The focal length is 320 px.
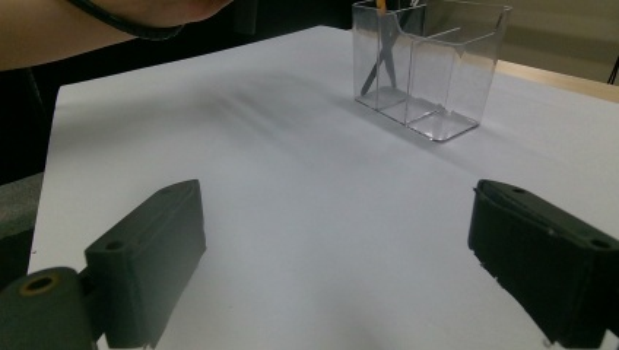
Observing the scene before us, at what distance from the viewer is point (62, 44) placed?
288mm

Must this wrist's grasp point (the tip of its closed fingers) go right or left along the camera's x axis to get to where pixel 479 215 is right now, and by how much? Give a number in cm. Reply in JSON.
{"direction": "right", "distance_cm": 3.5}

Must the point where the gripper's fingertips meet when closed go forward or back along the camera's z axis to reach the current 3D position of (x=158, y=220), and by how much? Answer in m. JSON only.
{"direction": "back", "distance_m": 0.044}

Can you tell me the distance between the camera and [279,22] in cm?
85.7

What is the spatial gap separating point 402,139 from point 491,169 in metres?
0.078

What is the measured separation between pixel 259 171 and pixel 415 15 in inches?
8.11

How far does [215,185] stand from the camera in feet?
0.850

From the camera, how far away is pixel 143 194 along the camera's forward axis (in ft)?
0.847

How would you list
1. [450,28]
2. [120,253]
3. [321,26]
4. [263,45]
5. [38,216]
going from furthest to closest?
[321,26]
[263,45]
[450,28]
[38,216]
[120,253]

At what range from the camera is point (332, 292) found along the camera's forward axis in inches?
6.77

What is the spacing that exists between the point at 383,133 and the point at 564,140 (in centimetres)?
14.9

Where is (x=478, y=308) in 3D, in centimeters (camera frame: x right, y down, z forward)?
(8.4, 6.7, 15.7)

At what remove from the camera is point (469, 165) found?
0.250 m

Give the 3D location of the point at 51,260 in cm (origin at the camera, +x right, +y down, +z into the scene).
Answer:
(-17.1, 5.7, 21.0)

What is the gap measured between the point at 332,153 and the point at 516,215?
215 mm

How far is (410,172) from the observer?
0.249 m

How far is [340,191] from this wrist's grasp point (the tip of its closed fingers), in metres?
0.128

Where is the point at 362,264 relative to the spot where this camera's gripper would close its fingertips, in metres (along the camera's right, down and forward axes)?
(0.022, 0.046, 0.072)

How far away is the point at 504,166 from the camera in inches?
9.60

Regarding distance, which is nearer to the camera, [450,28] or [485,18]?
[485,18]

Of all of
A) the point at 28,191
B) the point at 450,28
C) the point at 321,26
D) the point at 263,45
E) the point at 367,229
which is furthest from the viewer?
the point at 28,191

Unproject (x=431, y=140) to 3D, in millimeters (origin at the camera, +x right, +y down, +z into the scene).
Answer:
(109, -30, 283)

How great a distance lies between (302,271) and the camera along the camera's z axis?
18.5cm

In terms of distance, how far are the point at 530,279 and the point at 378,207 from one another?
155 mm

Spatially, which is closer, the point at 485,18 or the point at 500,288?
the point at 500,288

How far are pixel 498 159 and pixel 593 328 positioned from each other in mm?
221

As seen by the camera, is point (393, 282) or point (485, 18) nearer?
point (393, 282)
